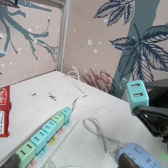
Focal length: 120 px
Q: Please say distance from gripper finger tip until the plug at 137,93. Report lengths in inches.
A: 5.8
